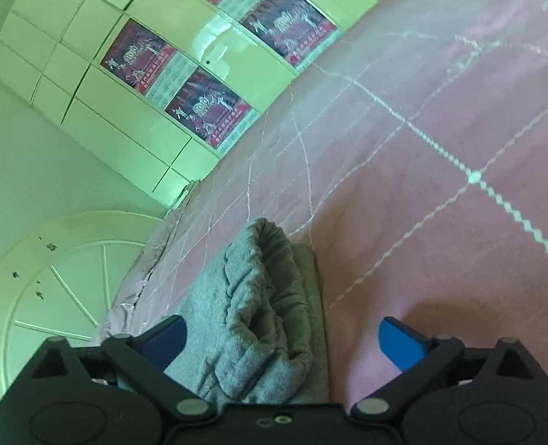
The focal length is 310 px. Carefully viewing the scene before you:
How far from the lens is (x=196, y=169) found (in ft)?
6.819

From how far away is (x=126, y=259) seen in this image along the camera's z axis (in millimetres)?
1573

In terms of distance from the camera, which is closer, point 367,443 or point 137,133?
point 367,443

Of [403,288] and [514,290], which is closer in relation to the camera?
[514,290]

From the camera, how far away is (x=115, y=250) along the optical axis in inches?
61.29

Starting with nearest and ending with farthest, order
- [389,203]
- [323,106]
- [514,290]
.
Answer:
[514,290] < [389,203] < [323,106]

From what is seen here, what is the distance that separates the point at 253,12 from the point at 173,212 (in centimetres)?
127.8

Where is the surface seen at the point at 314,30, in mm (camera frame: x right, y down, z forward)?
(232, -1179, 1588)

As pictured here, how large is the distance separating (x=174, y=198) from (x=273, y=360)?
2.175 meters

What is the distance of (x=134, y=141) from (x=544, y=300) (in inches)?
88.61

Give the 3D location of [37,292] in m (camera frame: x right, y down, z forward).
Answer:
(-1.080, 0.285, 1.049)

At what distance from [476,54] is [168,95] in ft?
6.265

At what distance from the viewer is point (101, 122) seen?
73.00 inches

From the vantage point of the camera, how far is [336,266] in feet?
0.756

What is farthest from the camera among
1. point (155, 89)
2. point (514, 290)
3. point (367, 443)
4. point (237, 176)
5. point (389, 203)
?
point (155, 89)

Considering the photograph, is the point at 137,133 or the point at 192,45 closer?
the point at 192,45

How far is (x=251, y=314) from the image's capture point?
18.0 centimetres

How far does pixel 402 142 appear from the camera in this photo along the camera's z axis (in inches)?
10.27

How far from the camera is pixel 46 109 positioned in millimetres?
1740

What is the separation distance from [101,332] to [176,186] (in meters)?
1.389

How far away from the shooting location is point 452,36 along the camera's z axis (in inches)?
12.23

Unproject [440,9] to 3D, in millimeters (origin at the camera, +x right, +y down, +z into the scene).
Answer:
(296, -404, 397)

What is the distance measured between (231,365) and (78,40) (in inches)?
92.06
